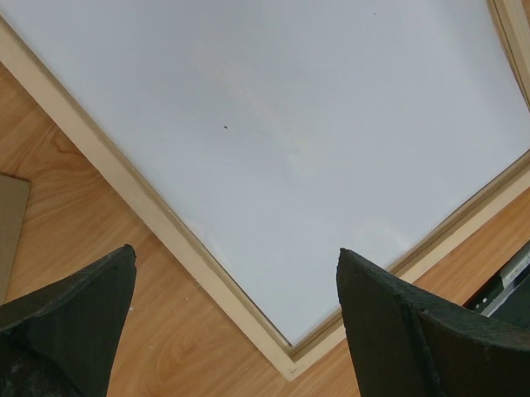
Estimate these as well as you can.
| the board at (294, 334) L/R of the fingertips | right |
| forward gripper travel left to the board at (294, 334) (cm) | 4.7 |
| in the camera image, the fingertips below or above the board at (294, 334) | above |
